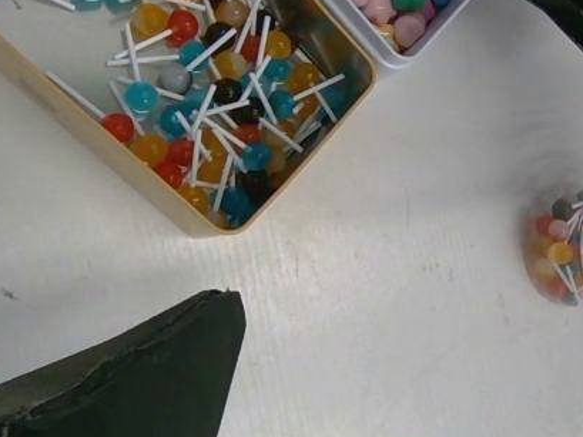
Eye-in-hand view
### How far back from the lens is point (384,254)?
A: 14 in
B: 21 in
A

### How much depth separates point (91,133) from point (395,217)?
3 in

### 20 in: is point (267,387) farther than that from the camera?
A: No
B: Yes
A

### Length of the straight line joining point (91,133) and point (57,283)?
3 in

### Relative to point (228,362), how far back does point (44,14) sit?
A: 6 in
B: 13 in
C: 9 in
A

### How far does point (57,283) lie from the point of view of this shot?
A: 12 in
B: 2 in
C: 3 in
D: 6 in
A

